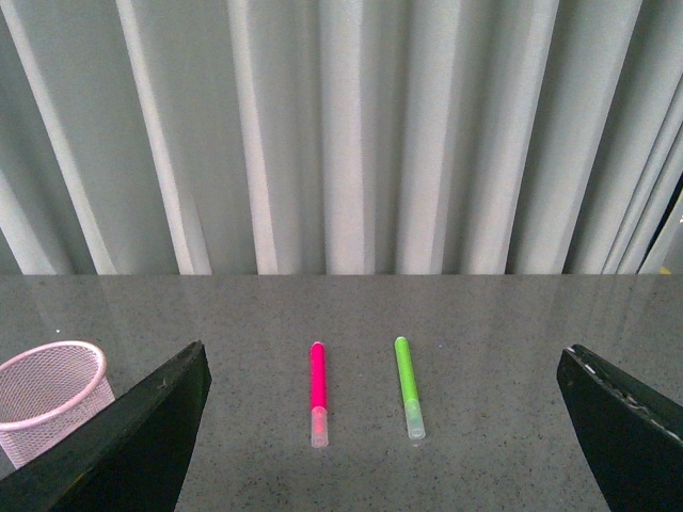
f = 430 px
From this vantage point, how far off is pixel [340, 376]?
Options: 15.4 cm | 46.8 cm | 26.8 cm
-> 46.8 cm
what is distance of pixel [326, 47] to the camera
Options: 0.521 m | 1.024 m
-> 0.521 m
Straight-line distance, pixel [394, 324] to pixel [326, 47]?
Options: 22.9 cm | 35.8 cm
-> 35.8 cm
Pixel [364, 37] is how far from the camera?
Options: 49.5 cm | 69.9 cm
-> 49.5 cm
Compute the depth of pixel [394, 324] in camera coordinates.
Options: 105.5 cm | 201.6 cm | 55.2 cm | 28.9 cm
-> 55.2 cm
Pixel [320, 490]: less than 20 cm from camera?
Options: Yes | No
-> No
